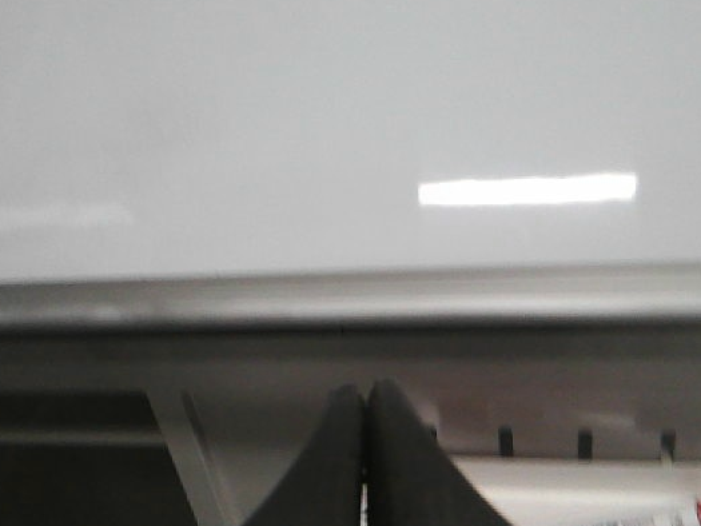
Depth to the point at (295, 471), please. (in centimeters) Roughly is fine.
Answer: 8 cm
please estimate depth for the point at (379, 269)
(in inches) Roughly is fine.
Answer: 10 in
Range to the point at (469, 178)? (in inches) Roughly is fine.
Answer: 10 in
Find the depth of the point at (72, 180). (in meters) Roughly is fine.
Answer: 0.29 m
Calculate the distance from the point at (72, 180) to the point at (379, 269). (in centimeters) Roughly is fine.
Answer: 14 cm
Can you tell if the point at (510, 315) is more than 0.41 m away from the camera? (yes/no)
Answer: no
